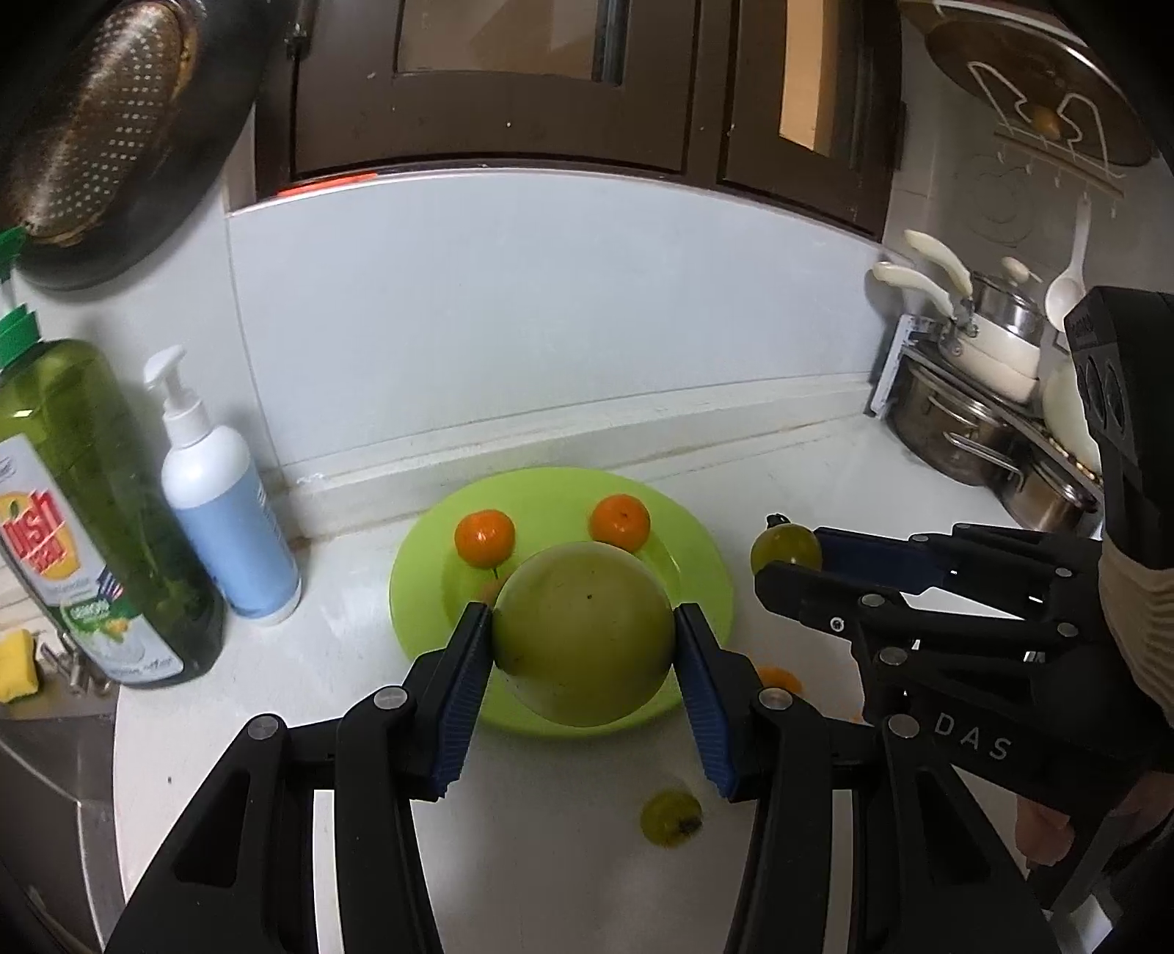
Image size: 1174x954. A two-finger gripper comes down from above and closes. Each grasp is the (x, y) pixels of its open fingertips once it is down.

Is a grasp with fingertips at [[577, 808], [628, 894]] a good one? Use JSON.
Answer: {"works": false, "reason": "misses"}

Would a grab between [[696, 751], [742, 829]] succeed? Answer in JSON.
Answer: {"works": false, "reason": "misses"}

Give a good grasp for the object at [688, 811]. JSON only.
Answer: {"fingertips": [[636, 787], [696, 856]]}

